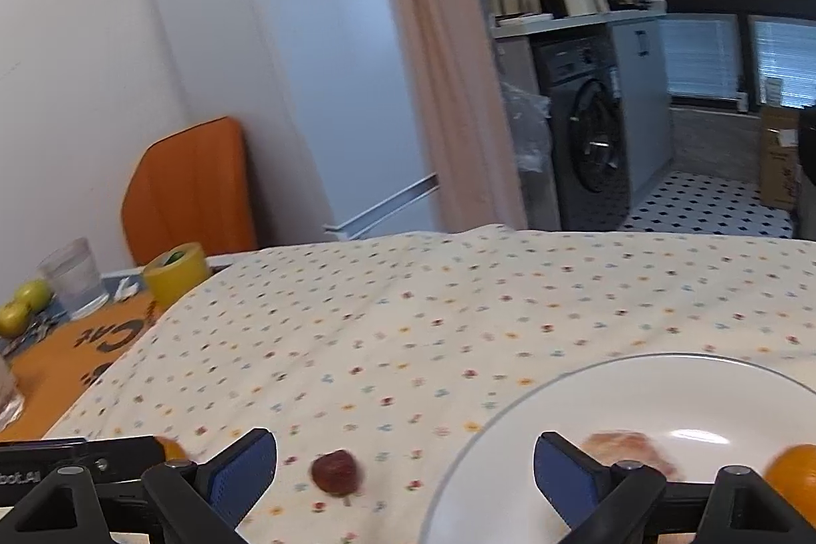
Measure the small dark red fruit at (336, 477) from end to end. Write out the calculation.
True size ≈ 2.5 cm
Edge pixels: (328, 453), (343, 496)
Size in pixels = √((343 - 328)² + (496 - 453)²) = 46 px
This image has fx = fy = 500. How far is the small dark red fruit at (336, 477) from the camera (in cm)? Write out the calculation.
Depth = focal length · true size / size in pixels = 500 · 2.5 / 46 = 27.2 cm
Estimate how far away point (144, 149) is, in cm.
119.7
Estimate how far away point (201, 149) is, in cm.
110.5
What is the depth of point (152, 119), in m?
1.18
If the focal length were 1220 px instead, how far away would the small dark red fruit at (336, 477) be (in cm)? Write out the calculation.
Depth = focal length · true size / size in pixels = 1220 · 2.5 / 46 = 66.3 cm
